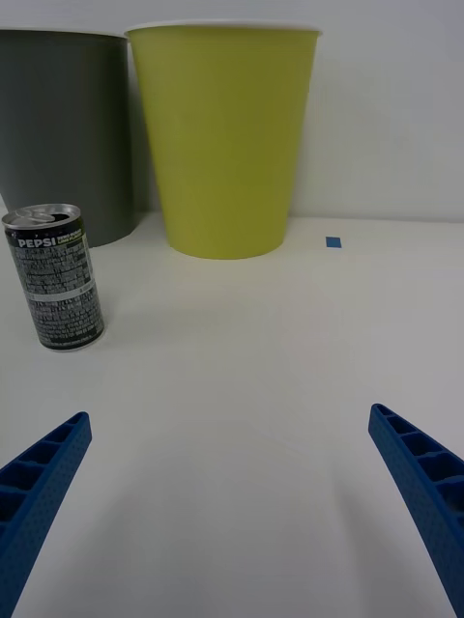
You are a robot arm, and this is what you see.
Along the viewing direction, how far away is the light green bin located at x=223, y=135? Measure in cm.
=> Roughly 37.1 cm.
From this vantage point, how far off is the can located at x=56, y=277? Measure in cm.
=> Roughly 26.6 cm.
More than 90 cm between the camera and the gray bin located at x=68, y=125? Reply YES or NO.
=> NO.
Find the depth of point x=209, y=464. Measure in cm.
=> Roughly 21.1 cm.
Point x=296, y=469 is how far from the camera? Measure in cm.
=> Roughly 20.9 cm.
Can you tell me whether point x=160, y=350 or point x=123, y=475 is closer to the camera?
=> Point x=123, y=475.
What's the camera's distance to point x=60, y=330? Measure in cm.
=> Roughly 28.7 cm.
